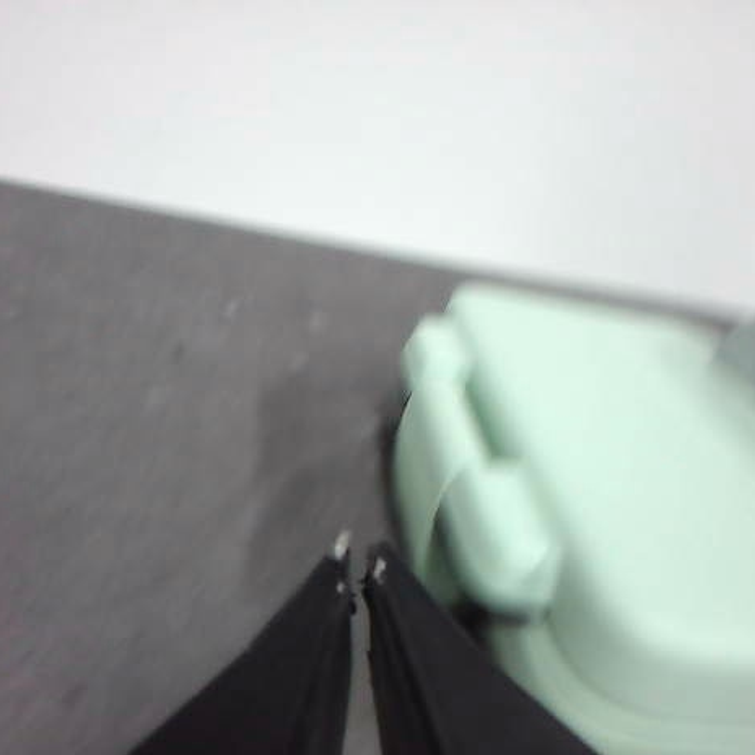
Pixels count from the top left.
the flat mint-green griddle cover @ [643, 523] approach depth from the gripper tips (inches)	4.5
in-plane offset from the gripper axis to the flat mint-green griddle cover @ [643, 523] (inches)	right: 3.7; down: 2.3
